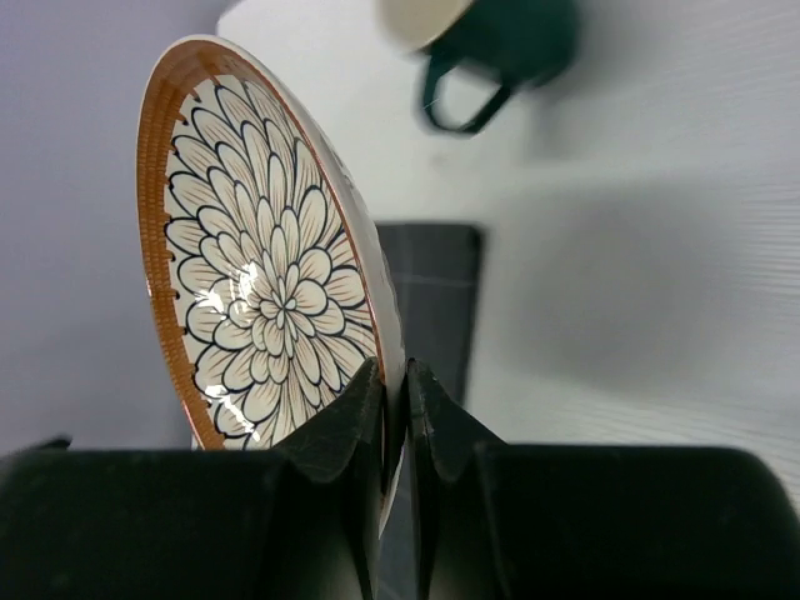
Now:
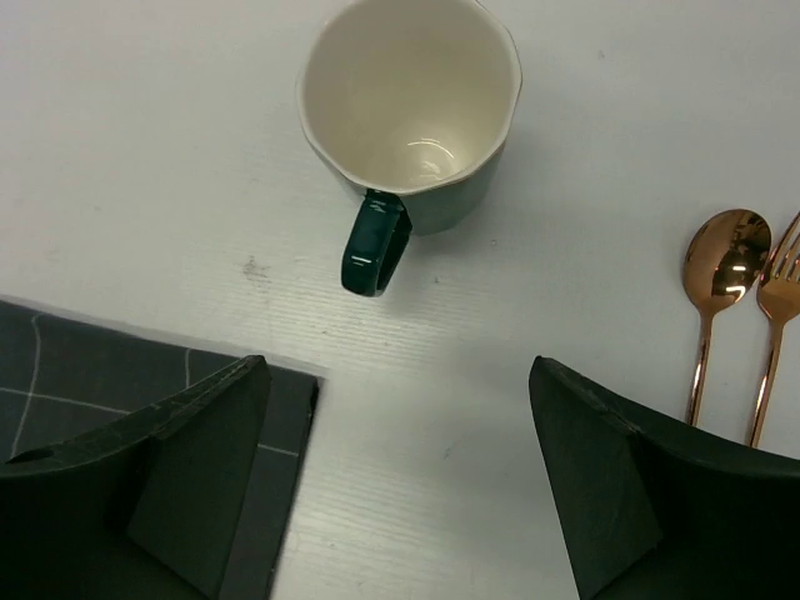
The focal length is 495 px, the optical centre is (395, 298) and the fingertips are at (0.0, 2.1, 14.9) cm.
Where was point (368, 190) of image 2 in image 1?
[430, 46]
